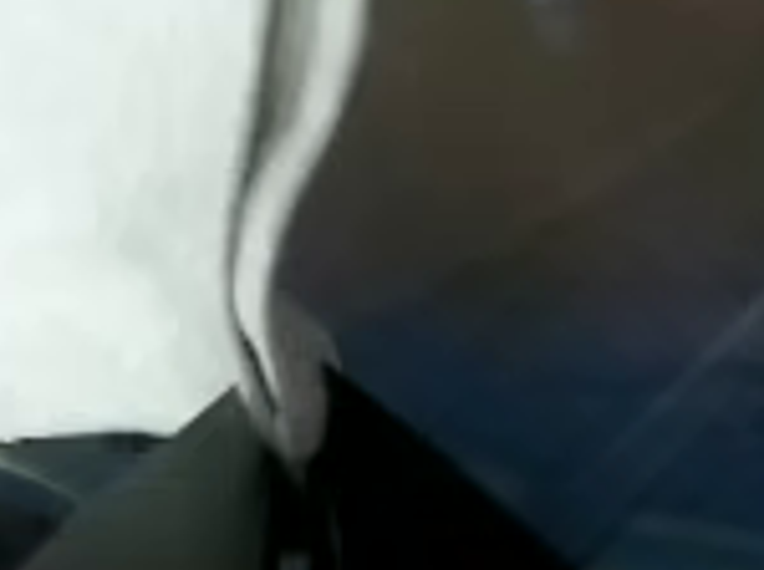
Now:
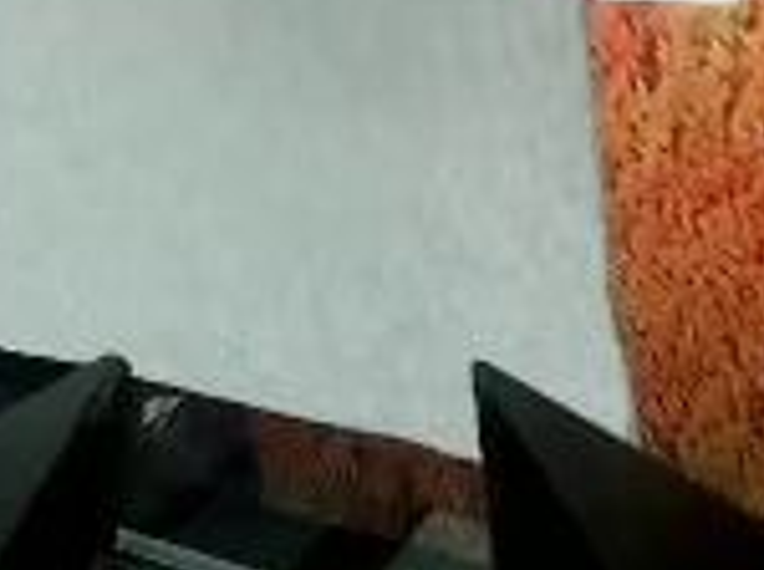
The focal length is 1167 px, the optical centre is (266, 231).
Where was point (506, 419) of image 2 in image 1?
on the gripper
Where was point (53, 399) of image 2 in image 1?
on the gripper
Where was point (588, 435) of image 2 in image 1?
on the gripper
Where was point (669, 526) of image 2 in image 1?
on the gripper
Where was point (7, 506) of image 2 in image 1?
on the gripper
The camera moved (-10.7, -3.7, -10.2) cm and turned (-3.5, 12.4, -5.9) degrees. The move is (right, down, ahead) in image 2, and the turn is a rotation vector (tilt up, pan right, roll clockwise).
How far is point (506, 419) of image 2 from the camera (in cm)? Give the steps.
Same point in image 1: it moves with the camera, so can't triangulate
Depth ≈ 17.0 cm
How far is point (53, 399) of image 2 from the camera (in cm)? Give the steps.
Same point in image 1: it moves with the camera, so can't triangulate
Depth ≈ 17.3 cm
